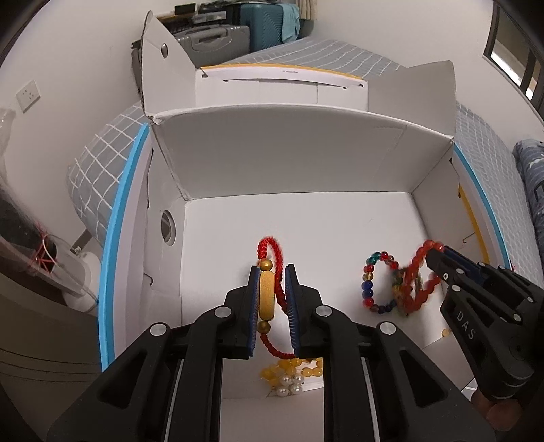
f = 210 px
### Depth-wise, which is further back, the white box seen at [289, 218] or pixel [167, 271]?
The white box seen at [289, 218] lies farther out.

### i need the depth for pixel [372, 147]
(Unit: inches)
It's 7.3 inches away.

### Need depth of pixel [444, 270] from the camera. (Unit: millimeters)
About 118 millimeters from the camera.

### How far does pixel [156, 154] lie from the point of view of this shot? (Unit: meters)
It's about 0.148 meters away.

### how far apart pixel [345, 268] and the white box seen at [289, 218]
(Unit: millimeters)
Best guess: 83 millimeters.

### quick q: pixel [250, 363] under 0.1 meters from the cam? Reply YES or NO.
NO.

